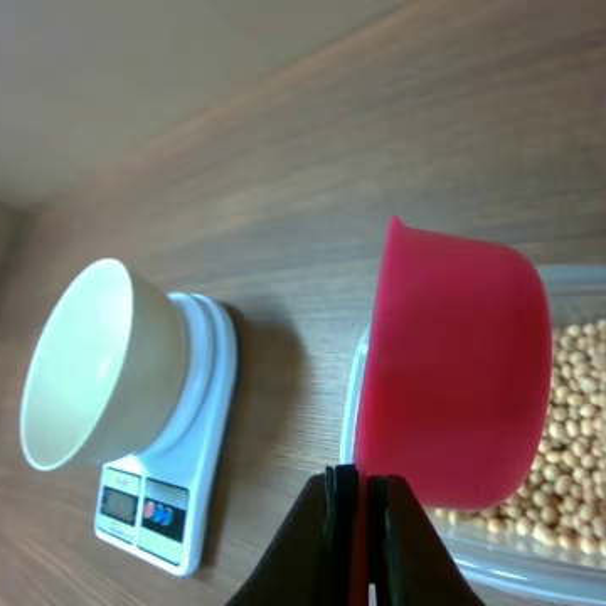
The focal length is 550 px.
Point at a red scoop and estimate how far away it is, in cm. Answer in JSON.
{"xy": [460, 337], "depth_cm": 14.2}
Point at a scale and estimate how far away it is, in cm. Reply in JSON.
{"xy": [157, 482], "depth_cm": 44.0}
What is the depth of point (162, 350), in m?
0.398
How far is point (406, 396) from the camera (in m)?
0.135
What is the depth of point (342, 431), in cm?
35.4
